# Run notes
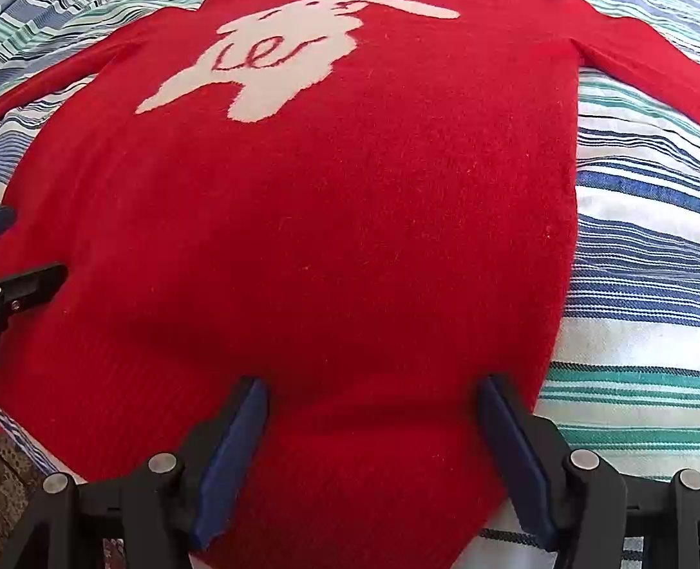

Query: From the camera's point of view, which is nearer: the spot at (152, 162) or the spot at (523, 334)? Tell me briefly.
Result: The spot at (523, 334) is closest.
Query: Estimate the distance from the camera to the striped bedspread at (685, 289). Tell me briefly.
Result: 0.096 meters or so.
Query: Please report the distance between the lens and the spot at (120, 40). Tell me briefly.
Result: Close to 0.318 meters.
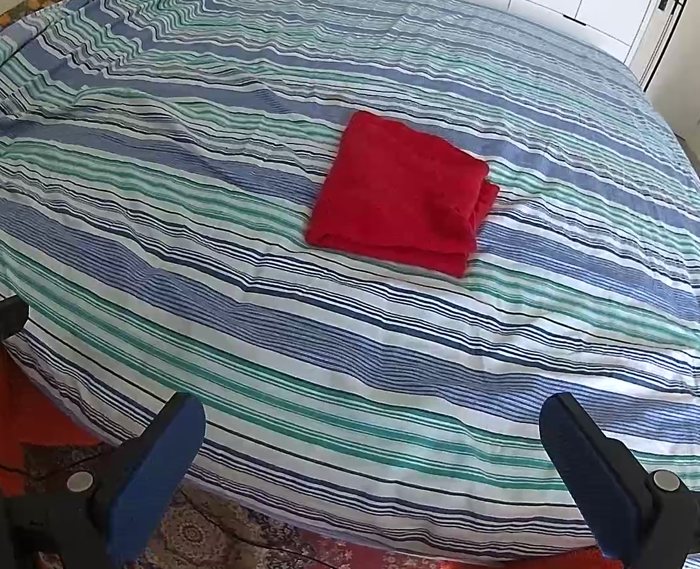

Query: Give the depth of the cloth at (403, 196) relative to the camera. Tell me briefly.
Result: Around 0.435 meters.
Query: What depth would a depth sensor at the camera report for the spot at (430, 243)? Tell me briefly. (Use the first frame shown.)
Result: 0.114 meters from the camera.
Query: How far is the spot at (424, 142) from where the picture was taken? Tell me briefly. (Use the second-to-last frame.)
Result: Approximately 0.139 meters.
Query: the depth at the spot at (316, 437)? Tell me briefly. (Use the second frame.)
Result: The depth is 0.296 meters.
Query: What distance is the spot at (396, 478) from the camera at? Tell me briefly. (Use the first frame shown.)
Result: It's 0.085 meters away.
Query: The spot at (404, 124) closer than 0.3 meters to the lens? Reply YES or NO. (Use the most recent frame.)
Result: NO
